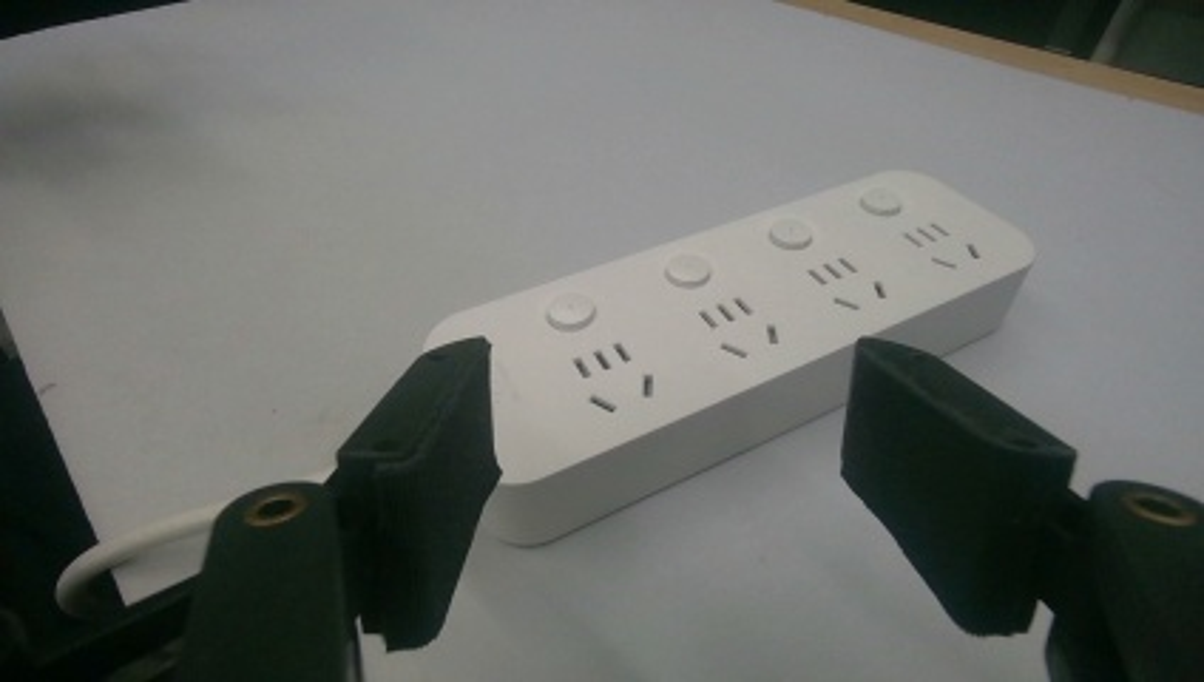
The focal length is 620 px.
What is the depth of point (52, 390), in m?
0.212
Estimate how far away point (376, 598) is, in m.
0.071
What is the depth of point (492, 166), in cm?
31.2
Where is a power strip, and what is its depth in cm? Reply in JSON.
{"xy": [674, 353], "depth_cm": 17.7}
